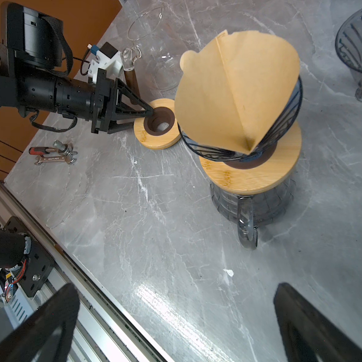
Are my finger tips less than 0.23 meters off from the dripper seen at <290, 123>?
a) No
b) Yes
b) Yes
